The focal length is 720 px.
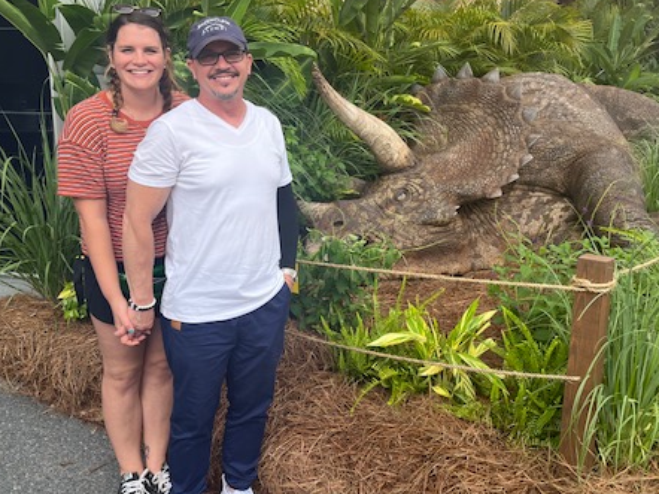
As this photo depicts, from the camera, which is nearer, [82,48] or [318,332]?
[318,332]

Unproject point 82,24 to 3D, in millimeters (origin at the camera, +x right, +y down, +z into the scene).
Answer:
(-1249, -1126, 3641)

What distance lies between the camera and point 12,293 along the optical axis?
4.18 meters

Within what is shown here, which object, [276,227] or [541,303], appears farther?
[541,303]

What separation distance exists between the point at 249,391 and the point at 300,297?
75cm

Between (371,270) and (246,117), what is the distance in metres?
0.88

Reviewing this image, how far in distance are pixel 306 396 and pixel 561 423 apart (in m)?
0.96

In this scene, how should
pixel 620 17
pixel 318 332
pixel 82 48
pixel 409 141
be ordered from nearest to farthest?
pixel 318 332 → pixel 82 48 → pixel 409 141 → pixel 620 17

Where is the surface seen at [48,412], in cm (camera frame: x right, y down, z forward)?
(-124, 73, 326)

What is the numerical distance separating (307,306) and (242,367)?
2.56 feet

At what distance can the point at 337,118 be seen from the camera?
4207 mm

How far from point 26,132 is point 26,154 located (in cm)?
13

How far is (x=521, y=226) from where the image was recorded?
14.4ft

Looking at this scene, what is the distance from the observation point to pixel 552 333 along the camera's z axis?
2654 mm

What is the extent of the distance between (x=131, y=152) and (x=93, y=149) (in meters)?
0.11

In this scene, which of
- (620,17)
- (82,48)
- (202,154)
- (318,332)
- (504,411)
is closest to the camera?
(202,154)

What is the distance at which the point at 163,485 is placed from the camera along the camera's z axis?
253 centimetres

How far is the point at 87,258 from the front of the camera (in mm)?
2227

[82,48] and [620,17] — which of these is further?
[620,17]

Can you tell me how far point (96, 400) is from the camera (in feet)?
10.7

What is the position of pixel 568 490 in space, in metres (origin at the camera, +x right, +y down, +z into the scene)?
(0.72, 0.73, 2.19)

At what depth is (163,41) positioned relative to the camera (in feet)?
6.94

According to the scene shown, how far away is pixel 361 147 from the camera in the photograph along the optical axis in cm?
456
